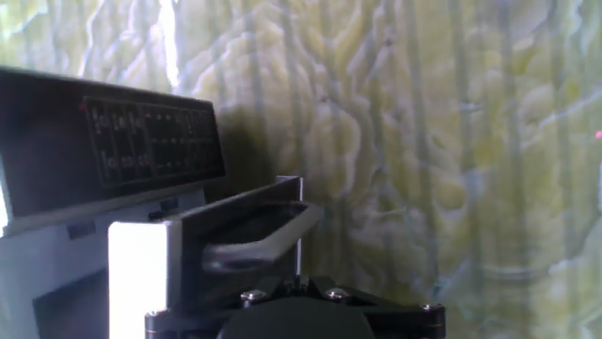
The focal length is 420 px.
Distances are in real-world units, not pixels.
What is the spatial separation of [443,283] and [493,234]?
0.07m

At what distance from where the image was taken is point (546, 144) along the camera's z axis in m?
0.41

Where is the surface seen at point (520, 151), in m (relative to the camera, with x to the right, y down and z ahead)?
(0.208, -0.014, 0.409)

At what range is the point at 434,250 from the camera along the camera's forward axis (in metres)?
0.42

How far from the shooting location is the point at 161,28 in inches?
17.12

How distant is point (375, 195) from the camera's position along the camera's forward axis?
424 millimetres

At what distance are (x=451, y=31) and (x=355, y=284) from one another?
26.5 cm

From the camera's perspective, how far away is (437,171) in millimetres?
417

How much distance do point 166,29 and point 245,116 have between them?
119 millimetres

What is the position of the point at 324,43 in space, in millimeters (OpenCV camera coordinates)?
(20, -120, 420)

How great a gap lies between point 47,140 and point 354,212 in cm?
30.3

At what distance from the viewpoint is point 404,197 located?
1.383ft

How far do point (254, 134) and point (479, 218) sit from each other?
237 mm

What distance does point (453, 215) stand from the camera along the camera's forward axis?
418 mm

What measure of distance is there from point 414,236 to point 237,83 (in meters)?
0.23

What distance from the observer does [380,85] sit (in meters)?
0.42

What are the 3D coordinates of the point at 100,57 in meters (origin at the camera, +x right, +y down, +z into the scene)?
(-0.211, -0.111, 0.442)

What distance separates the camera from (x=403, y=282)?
1.397ft
